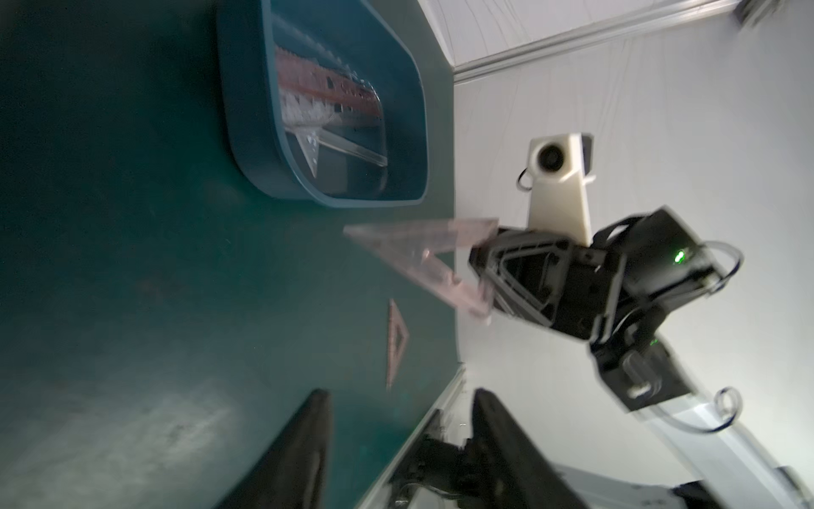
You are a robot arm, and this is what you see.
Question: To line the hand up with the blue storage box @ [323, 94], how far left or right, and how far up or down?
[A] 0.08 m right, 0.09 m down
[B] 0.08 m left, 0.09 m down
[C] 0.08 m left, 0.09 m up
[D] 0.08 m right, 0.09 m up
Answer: C

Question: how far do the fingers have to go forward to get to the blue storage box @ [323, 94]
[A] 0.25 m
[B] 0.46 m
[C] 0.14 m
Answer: A

